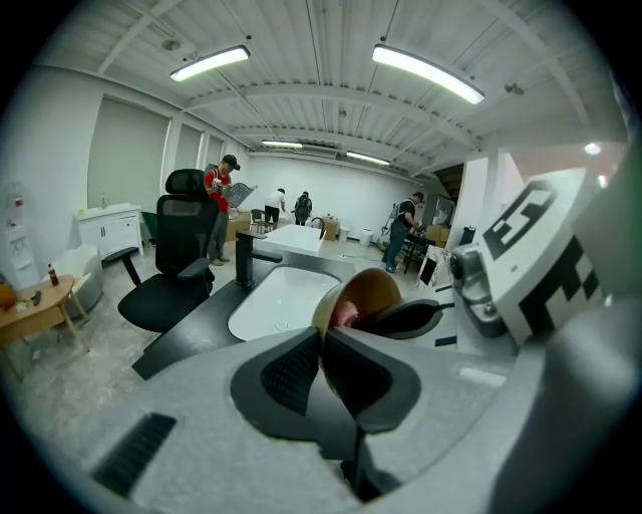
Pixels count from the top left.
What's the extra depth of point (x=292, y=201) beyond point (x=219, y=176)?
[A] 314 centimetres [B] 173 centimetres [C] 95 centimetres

[A] 314 centimetres

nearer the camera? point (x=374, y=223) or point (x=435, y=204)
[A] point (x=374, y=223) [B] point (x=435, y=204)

[B] point (x=435, y=204)

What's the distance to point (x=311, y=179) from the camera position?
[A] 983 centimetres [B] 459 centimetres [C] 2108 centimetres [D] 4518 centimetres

[B] 459 centimetres

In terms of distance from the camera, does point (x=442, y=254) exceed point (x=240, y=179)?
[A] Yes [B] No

[B] No

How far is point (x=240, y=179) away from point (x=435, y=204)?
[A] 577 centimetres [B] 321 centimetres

[A] 577 centimetres

